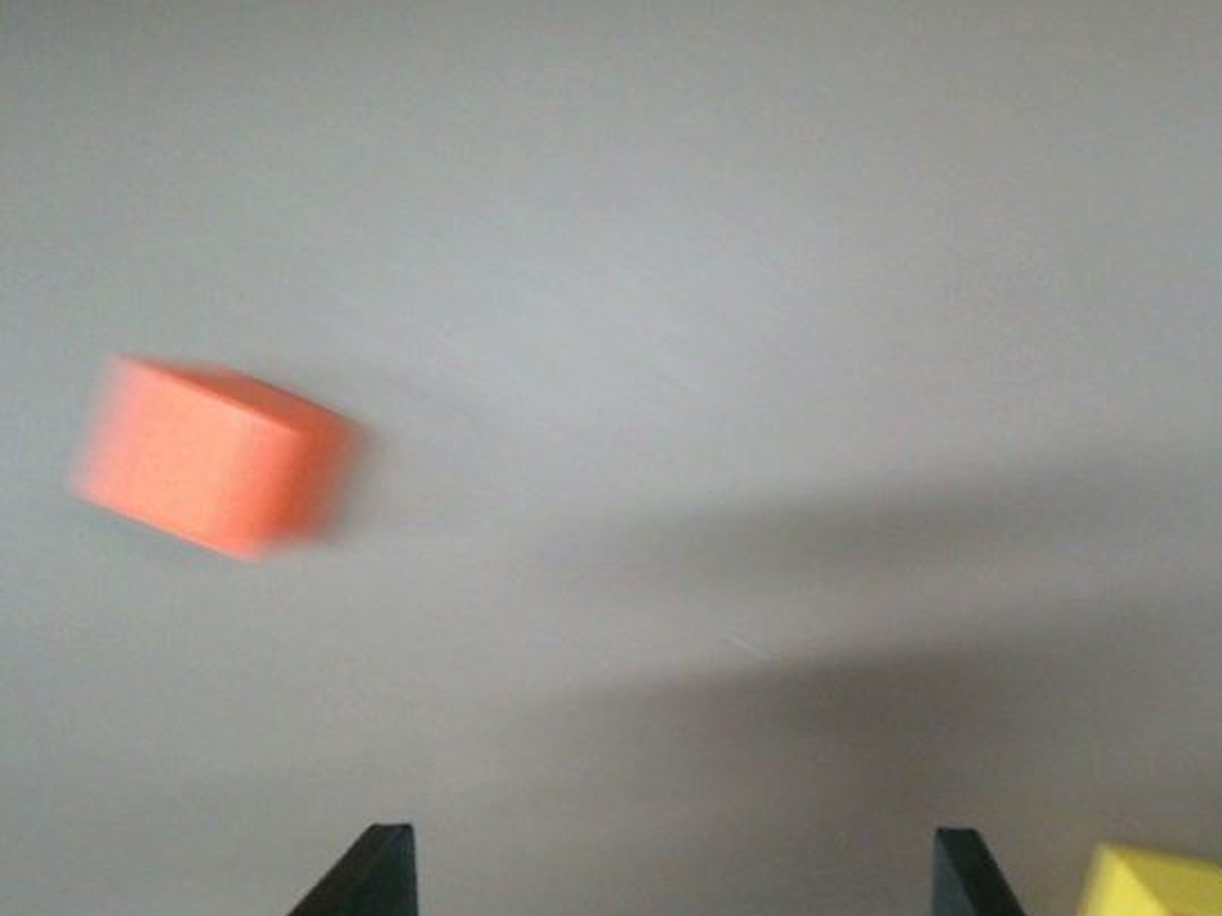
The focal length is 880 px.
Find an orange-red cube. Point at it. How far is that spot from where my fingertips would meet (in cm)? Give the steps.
Where the fingertips would meet: pixel (677, 847), depth ~ 16.4 cm
Orange-red cube: pixel (209, 454), depth ~ 28.6 cm
Ahead = object depth - fingertip depth = 28.6 - 16.4 = 12.2 cm
Right of the fingertips ~ -16.1 cm
Down from the fingertips ~ -8.2 cm
Distance = sqrt(ahead**2 + right**2 + down**2) = sqrt(12.2**2 + (-16.1)**2 + (-8.2)**2) = 21.8 cm
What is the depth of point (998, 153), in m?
0.314
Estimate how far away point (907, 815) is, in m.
0.346
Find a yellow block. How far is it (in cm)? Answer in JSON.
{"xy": [1141, 896], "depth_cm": 31.3}
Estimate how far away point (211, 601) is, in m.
0.342
